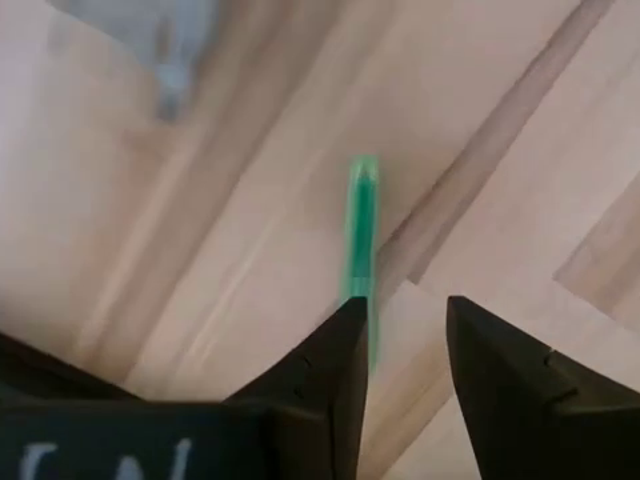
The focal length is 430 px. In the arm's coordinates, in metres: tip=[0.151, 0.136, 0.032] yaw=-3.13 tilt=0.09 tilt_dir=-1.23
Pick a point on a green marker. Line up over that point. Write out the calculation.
Green marker: at (363, 192)
Going straight down, the gripper lands at: (403, 258)
Offset right in the picture ≈ -0.014 m
Offset up in the picture ≈ 0.025 m
Picture right, in the arm's axes = (cos(yaw), sin(yaw)) = (cos(-3.13), sin(-3.13)) = (-1.000, -0.012)
Picture up, in the arm's axes = (-sin(yaw), cos(yaw)) = (0.012, -1.000)
Move = offset right * picture right + offset up * picture up = -0.014 * (-1.000, -0.012) + 0.025 * (0.012, -1.000) = (0.014, -0.025) m
Target = tip + move = (0.151, 0.136) + (0.014, -0.025) = (0.165, 0.111) m
Length of the move = sqrt(0.014^2 + (-0.025)^2) = 0.029 m
Already lined up (within 0.02 m)? 0.029 >= 0.02, so no
